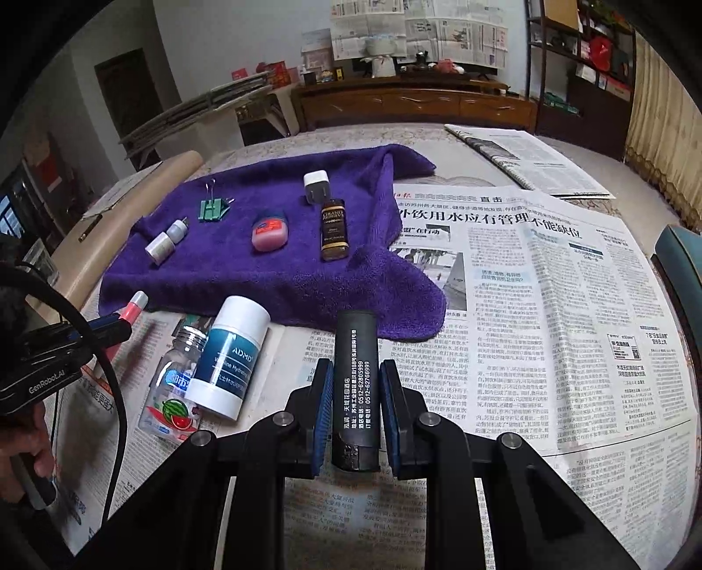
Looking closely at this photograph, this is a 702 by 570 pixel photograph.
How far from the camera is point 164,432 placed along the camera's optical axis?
4.82 inches

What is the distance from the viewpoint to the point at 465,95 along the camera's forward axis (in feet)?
4.508

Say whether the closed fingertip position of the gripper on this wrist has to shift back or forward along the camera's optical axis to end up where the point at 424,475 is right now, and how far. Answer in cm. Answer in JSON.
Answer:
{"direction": "back", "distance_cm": 6.6}

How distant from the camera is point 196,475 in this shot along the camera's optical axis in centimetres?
4.8

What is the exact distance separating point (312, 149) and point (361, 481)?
18.33 inches

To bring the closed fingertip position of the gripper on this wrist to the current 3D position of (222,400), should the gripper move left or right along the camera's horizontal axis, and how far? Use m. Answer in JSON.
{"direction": "left", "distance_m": 0.074}

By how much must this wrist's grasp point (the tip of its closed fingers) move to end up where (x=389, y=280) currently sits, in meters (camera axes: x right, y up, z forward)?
(0.019, 0.048, 0.034)

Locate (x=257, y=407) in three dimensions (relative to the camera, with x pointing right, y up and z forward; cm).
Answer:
(-6.2, -6.8, 15.3)

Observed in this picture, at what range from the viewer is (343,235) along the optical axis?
220 millimetres

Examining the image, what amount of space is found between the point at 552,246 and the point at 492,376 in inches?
5.74

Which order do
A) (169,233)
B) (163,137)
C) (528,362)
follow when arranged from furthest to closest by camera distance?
1. (163,137)
2. (169,233)
3. (528,362)

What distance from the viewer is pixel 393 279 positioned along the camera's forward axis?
0.164 metres

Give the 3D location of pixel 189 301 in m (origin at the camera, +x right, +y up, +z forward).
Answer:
(-0.139, -0.002, 0.196)

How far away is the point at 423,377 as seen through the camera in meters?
0.153

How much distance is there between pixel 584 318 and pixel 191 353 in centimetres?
28.5

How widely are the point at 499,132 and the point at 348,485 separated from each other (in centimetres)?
58.3

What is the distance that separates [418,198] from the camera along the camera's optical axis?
268mm

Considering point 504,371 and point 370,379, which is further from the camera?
point 504,371

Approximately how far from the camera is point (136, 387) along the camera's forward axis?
16.8 cm

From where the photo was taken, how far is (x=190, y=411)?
13.6 cm

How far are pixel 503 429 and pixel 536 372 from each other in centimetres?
4.5

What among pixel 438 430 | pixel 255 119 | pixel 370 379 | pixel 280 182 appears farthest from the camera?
pixel 255 119

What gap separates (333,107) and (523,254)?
2.038 metres

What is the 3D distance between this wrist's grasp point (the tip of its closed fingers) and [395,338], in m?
0.049

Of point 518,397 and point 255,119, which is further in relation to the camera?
point 255,119

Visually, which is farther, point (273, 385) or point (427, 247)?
point (427, 247)

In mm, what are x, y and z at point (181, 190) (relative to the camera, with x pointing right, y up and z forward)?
(-272, 171, 332)
